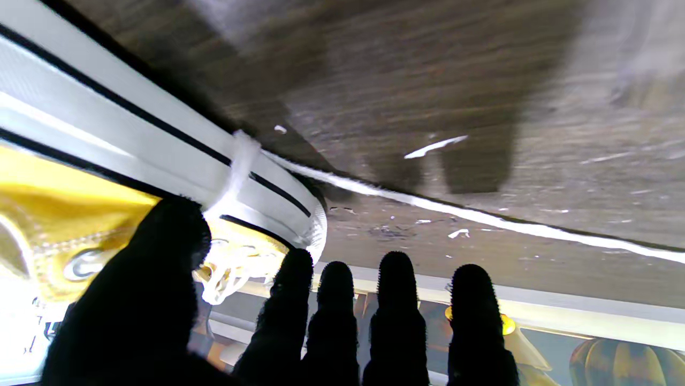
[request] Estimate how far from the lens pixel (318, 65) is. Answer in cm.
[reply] 7cm.
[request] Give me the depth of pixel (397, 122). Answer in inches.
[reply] 4in.
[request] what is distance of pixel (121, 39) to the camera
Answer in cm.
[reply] 8cm.
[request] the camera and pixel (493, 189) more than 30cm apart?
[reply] No.
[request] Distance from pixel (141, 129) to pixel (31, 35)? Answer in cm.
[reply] 3cm.
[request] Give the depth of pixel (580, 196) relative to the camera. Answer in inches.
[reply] 5in.
